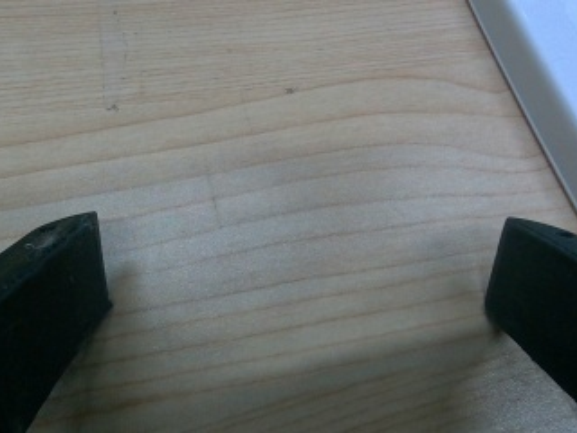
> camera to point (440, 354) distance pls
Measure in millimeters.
about 94 mm
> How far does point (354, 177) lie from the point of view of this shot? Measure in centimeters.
about 11.2 cm
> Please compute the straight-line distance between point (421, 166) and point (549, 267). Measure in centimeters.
about 4.9 cm
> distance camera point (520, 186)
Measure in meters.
about 0.114 m
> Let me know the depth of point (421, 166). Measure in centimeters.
about 11.5 cm
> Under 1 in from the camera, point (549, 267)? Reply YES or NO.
NO
